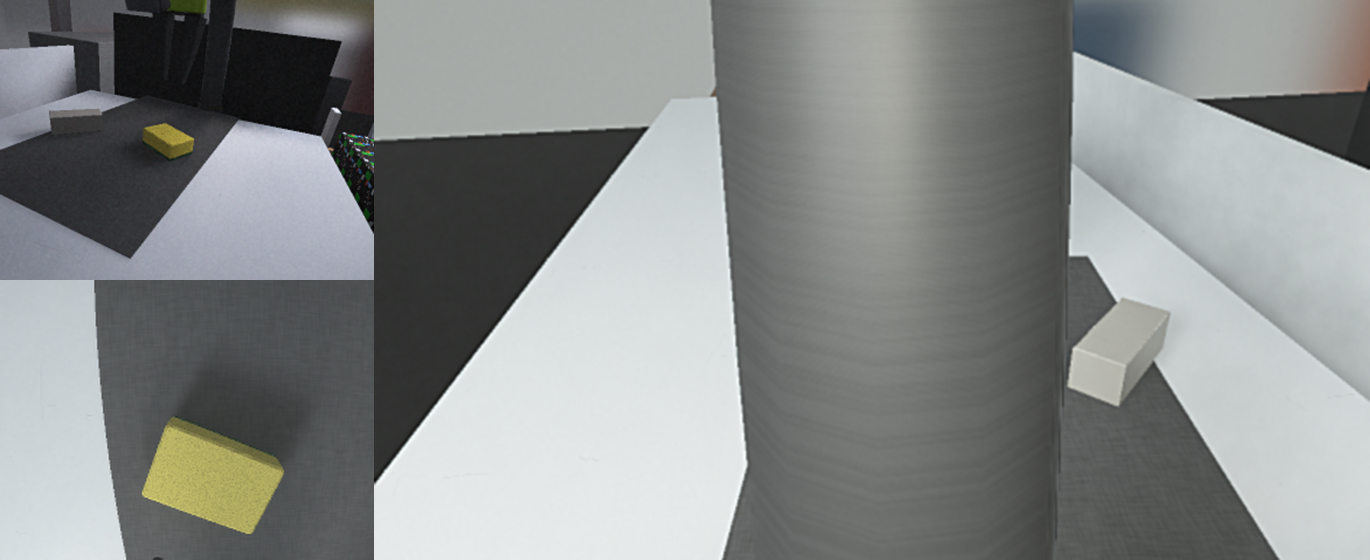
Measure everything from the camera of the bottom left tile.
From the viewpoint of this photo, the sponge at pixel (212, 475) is 25.8 cm away.
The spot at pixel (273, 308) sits 26.5 cm from the camera.
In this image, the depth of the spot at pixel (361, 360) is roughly 26.6 cm.
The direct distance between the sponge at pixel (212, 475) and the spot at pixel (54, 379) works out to 17.9 cm.
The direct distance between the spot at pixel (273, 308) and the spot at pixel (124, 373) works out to 14.6 cm.
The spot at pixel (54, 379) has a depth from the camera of 29.4 cm.
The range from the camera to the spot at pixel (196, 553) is 31.9 cm.
